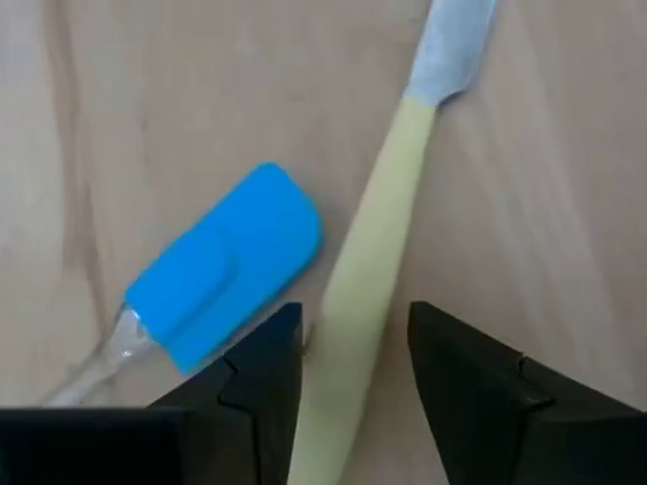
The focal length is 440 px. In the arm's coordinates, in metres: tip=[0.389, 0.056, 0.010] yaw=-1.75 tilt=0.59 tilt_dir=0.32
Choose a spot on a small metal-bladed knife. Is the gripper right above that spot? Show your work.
Small metal-bladed knife: at (371, 290)
Where the gripper would land: (357, 319)
Gap right in the picture ≈ 0.004 m
Gap up in the picture ≈ 0.008 m
Picture right, in the arm's axes = (cos(yaw), sin(yaw)) = (cos(-1.75), sin(-1.75)) = (-0.178, -0.984)
Picture up, in the arm's axes = (-sin(yaw), cos(yaw)) = (0.984, -0.178)
Move = gap right · picture right + gap up · picture up = 0.004 · (-0.178, -0.984) + 0.008 · (0.984, -0.178) = (0.007, -0.005) m
Goal = tip + move = (0.389, 0.056) + (0.007, -0.005) = (0.396, 0.051) m
Distance to move = √(0.007² + (-0.005)²) = 0.009 m
Lined up (within 0.02 m)? 0.009 < 0.02, so yes
